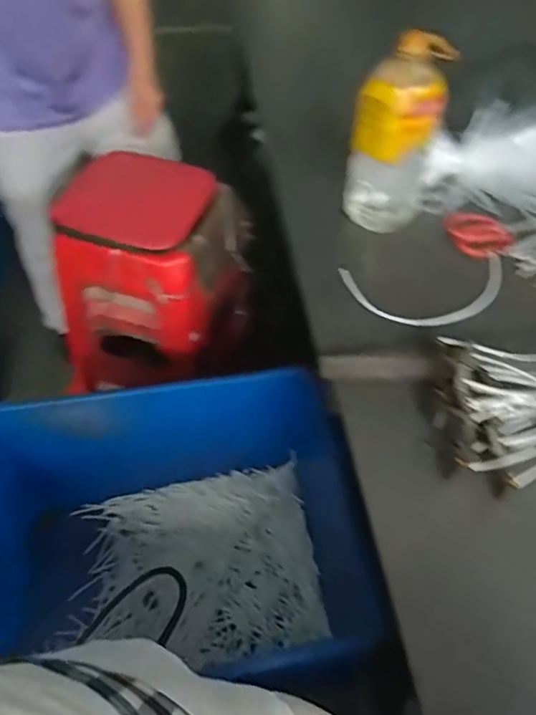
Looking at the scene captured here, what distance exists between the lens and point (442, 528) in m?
0.67

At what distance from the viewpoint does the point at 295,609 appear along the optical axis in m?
0.95

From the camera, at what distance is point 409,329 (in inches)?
32.82

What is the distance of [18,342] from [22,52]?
0.90m

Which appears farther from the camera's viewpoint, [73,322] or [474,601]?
[73,322]

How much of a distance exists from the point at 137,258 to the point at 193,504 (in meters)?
0.48

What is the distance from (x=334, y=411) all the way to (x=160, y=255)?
0.52 meters

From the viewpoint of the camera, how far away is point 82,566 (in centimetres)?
103.0

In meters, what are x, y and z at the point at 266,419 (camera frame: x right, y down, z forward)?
(-0.003, 0.111, 1.016)

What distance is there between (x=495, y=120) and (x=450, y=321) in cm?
41.7

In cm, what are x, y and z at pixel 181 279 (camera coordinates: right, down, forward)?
(-16.1, -14.6, 106.2)

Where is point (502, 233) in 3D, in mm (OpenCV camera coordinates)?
(382, -201, 926)

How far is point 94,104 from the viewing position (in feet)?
4.20

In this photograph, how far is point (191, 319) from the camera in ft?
3.75

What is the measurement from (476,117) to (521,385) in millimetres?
563

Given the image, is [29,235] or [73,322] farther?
[29,235]

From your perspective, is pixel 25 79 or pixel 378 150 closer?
pixel 378 150

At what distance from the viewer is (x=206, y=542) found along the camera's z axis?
3.425ft

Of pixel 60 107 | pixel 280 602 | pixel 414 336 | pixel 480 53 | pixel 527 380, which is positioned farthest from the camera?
pixel 480 53

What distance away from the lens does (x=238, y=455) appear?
1.09 meters

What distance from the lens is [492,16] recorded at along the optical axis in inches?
77.52

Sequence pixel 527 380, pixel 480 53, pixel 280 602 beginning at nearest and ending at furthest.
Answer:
pixel 527 380 → pixel 280 602 → pixel 480 53

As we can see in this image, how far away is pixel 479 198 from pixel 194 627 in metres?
0.89
